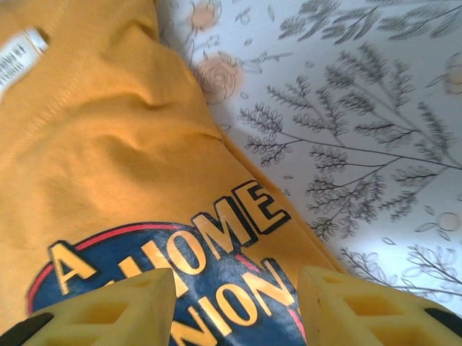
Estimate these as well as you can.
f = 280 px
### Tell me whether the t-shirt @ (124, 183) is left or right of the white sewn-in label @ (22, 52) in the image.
right

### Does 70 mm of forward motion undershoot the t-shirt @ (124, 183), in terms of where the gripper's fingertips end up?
No

